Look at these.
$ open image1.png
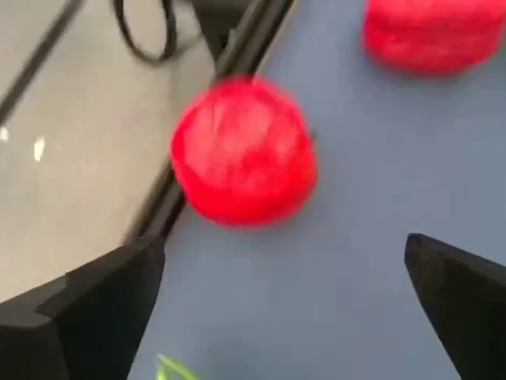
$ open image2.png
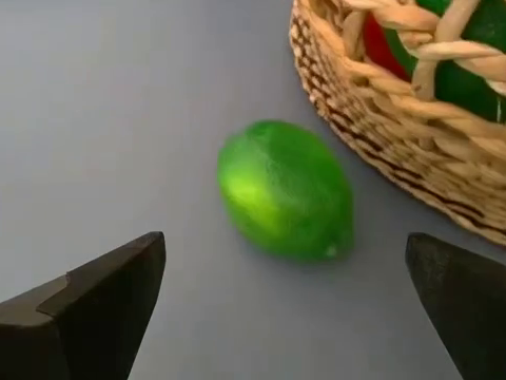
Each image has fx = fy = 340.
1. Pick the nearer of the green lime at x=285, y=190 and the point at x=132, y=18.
The green lime at x=285, y=190.
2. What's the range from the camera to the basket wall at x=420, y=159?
Approx. 13.2cm.
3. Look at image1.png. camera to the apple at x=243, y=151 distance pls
Approx. 16.0cm.
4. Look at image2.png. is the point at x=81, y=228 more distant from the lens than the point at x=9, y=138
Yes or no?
No.
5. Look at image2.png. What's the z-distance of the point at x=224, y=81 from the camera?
Approx. 22.4cm.
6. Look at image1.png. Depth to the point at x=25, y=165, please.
Approx. 124.4cm.
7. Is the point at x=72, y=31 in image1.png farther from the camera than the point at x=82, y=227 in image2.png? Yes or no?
Yes.
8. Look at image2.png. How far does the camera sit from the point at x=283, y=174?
Approx. 12.7cm.
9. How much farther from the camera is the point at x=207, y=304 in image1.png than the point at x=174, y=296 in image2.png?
6.2cm.
